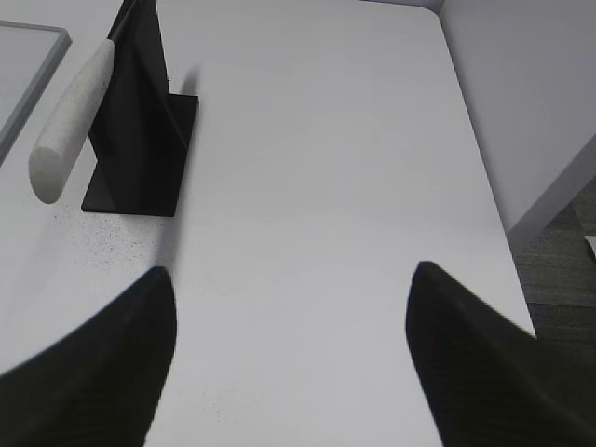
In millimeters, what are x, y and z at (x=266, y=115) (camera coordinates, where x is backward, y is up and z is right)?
(-492, 98, -35)

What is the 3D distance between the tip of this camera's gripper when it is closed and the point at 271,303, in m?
0.25

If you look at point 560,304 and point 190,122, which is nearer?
point 190,122

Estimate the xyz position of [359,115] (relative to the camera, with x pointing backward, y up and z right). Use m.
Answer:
(-0.505, 0.101, 0.066)

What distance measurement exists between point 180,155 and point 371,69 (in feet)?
0.84

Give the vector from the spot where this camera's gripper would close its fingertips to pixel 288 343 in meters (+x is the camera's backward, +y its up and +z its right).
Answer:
(-0.229, -0.079, -0.008)

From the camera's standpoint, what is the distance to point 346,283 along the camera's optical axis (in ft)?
1.26

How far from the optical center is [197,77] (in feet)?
1.69

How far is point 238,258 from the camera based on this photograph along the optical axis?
387 millimetres

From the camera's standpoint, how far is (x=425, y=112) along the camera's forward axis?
0.52 metres

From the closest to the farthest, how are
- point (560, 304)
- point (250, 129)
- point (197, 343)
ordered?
1. point (197, 343)
2. point (250, 129)
3. point (560, 304)

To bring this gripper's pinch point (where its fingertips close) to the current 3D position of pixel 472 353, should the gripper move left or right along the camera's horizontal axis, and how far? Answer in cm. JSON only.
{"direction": "right", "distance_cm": 3.3}

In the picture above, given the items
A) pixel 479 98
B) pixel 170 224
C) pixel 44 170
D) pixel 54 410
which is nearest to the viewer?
pixel 54 410

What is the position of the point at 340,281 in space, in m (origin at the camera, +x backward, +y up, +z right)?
(-0.384, -0.063, 0.034)

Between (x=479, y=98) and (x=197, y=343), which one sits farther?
(x=479, y=98)

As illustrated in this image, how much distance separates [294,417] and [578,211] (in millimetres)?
1312

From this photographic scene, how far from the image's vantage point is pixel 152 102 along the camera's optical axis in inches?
15.70

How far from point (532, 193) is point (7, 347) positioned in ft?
1.44

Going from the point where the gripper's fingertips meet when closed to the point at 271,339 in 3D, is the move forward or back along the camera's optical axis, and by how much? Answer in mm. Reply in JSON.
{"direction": "forward", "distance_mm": 229}

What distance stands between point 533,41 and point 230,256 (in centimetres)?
33.7

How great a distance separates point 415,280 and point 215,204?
32.3 cm

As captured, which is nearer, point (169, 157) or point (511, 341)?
point (511, 341)

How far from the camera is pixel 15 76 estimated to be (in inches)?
18.90

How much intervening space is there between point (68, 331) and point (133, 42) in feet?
0.73

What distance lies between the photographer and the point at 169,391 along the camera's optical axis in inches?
12.67

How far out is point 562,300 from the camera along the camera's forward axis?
1168mm

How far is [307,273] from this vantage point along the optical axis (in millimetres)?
385
